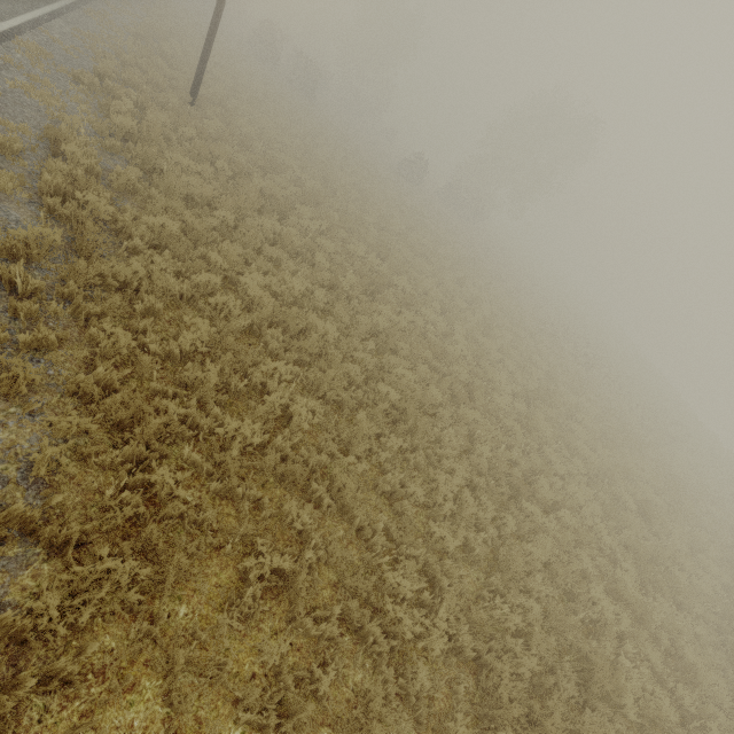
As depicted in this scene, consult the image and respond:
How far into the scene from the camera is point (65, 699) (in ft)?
10.1

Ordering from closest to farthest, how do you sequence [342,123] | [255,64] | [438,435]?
[438,435] < [255,64] < [342,123]

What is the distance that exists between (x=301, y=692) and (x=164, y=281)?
21.6 ft

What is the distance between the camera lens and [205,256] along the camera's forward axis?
8.41m

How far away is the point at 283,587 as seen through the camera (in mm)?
4629

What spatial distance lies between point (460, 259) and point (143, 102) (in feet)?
57.8

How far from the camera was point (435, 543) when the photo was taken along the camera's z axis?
21.1ft

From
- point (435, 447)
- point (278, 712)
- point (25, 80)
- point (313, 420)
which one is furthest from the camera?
point (25, 80)

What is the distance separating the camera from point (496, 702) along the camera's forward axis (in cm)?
485

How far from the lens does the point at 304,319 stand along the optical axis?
805 centimetres

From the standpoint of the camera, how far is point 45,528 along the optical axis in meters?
3.40

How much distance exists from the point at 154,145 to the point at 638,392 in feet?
100

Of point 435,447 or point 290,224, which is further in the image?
point 290,224

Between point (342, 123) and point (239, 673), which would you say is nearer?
point (239, 673)

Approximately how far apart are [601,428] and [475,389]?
8377mm

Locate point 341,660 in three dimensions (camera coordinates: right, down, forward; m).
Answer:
(-0.31, 3.49, 4.38)

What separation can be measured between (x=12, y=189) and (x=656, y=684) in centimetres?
1447

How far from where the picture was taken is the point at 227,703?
3617 millimetres

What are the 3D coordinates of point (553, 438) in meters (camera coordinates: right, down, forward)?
(5.93, 2.28, 11.68)
